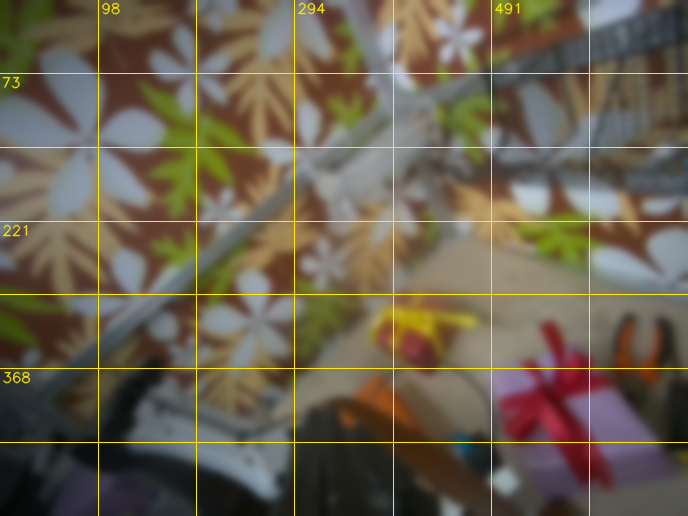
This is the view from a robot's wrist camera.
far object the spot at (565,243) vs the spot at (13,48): The spot at (565,243).
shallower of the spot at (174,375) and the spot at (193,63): The spot at (193,63).
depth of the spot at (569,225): 61 cm.
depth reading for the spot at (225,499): 43 cm.
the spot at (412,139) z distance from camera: 62 cm.
